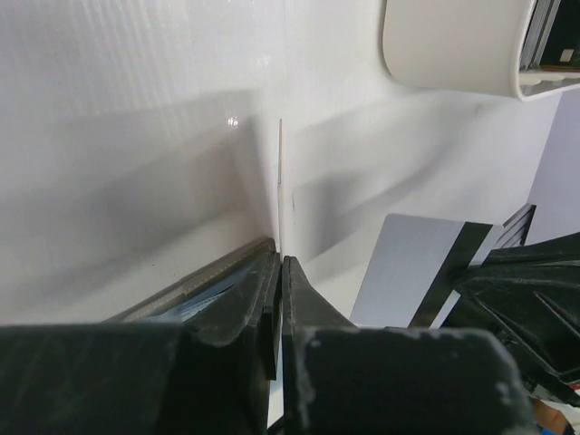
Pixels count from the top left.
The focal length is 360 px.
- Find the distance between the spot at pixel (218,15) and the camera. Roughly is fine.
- roughly 14 centimeters
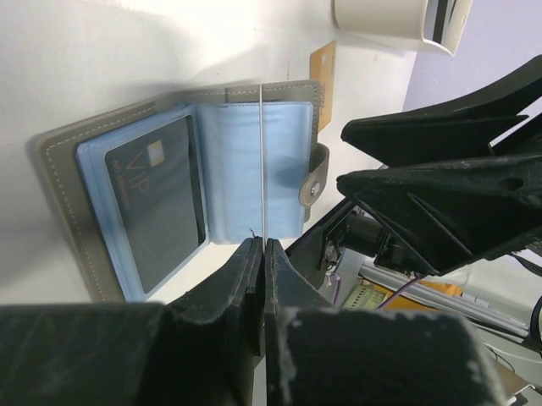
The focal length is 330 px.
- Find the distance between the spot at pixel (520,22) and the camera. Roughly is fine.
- roughly 59 centimeters
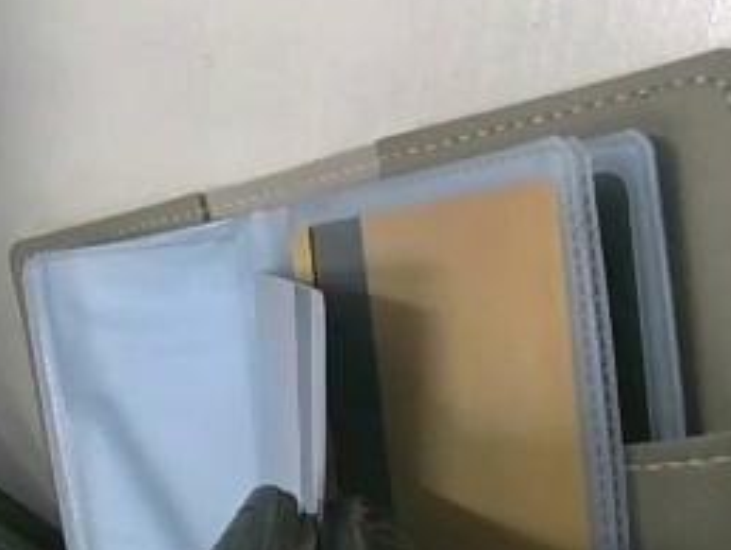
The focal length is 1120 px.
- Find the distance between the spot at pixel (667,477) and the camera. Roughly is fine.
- roughly 13 centimeters
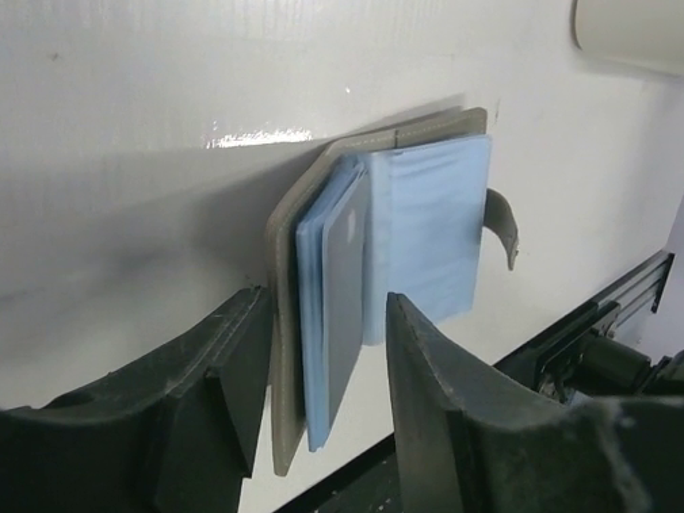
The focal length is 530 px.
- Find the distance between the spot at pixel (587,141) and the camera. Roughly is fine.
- roughly 38 centimeters
